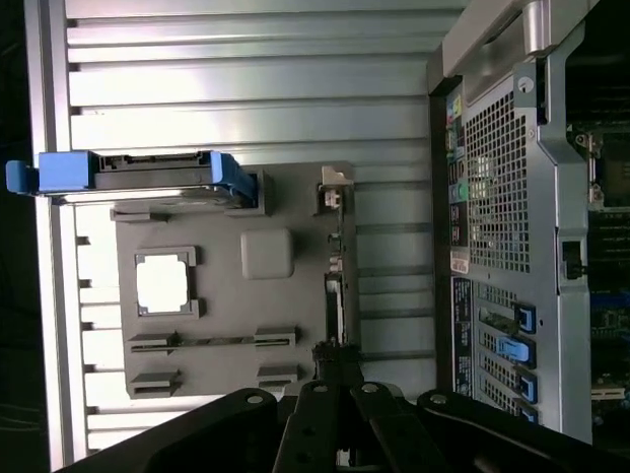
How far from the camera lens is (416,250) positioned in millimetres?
369

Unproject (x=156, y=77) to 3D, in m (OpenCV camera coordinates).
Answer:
(-0.146, -0.146, 0.367)

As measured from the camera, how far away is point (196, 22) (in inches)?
14.41

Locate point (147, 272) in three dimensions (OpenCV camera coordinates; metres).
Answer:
(-0.146, 0.031, 0.346)

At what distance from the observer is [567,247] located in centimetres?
20.4

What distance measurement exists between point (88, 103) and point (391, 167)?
285 millimetres

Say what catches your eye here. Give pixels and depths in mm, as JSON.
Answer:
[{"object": "gpu", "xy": [336, 293], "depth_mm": 289}]

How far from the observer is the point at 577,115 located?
1.151ft

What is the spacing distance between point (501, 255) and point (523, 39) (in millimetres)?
129

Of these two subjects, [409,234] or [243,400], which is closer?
[243,400]

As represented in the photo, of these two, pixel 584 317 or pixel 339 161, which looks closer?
pixel 584 317

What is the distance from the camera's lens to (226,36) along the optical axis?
0.366m

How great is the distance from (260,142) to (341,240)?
13.7 centimetres

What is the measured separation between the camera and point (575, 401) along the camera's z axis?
0.203m

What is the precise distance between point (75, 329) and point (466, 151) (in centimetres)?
37.9

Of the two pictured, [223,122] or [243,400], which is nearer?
[243,400]

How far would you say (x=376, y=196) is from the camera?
1.208 feet

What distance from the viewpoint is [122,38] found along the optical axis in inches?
14.43
